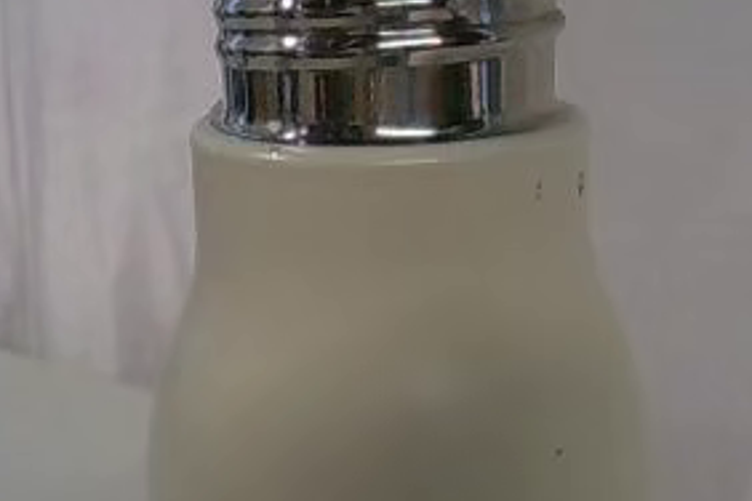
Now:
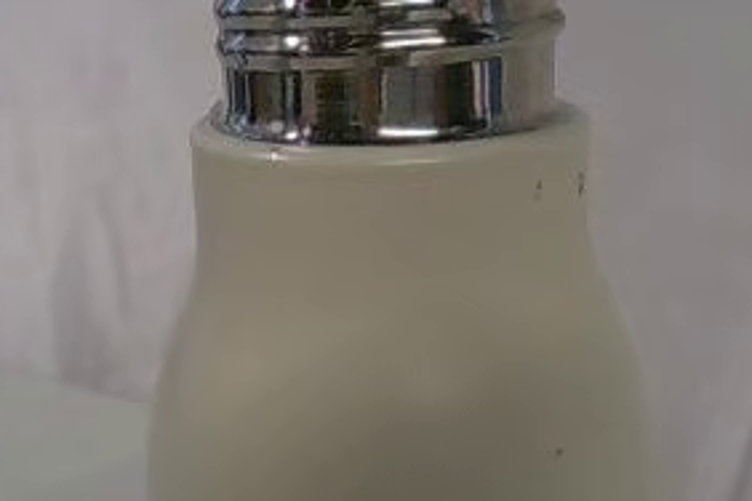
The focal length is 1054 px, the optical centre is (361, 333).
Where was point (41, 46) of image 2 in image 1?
[103, 53]
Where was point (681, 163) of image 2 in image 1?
[744, 170]
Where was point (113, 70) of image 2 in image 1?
[175, 77]
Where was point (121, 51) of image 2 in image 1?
[183, 59]
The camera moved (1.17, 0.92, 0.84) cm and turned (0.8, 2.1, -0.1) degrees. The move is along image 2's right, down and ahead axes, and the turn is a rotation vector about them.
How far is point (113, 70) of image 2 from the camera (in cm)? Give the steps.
Same point in image 1: (175, 77)
Lens distortion: small
With the camera's turn undone = (175, 77) rotated by (-0.8, -2.1, 0.1) degrees = (136, 90)
Parallax in x = 136 - 113 = 23 px
Pixels from centre = 136 - 361 = -225 px
Depth = (focal length × move right - pixels from centre × move ahead) / parallax = (1054 × 1.17 - (-225) × 0.84) / 23 = (1233.18 - (-189)) / 23 = 1422.18 / 23 = 61.8 cm
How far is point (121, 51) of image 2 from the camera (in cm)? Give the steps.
Same point in image 1: (183, 59)
Lens distortion: small
With the camera's turn undone = (183, 59) rotated by (-0.8, -2.1, 0.1) degrees = (144, 72)
Parallax in x = 144 - 121 = 23 px
Pixels from centre = 144 - 361 = -217 px
Depth = (focal length × move right - pixels from centre × move ahead) / parallax = (1054 × 1.17 - (-217) × 0.84) / 23 = (1233.18 - (-182.28)) / 23 = 1415.46 / 23 = 61.5 cm
